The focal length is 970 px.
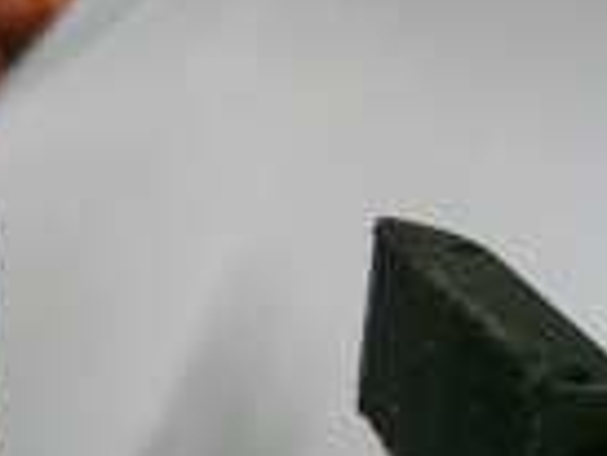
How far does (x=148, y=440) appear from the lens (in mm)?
147

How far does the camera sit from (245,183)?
0.18 m

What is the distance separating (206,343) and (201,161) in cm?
3.9

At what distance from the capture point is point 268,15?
20.8 cm

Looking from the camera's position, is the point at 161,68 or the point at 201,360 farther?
the point at 161,68

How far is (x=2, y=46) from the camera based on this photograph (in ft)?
0.59

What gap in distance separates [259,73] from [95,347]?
2.81 inches

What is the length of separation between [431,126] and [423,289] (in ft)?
0.36

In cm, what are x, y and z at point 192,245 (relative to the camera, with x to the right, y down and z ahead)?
(-2.0, 0.3, 17.0)

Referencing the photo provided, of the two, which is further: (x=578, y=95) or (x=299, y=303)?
(x=578, y=95)

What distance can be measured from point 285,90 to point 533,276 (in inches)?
2.30

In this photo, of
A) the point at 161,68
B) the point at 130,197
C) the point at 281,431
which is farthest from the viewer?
the point at 161,68

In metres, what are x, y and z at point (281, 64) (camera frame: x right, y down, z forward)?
(-0.005, -0.033, 0.200)

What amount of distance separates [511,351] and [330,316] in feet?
0.29

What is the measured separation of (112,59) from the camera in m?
0.19

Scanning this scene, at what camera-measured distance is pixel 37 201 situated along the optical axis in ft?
0.55

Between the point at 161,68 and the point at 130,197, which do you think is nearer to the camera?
the point at 130,197

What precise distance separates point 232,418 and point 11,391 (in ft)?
0.12

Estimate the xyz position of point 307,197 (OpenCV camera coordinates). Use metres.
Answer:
(0.000, -0.006, 0.181)

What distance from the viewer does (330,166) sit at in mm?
186

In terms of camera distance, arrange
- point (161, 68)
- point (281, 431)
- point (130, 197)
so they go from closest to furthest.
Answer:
1. point (281, 431)
2. point (130, 197)
3. point (161, 68)

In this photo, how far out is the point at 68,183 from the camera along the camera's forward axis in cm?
17.2

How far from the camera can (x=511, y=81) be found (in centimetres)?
20.9
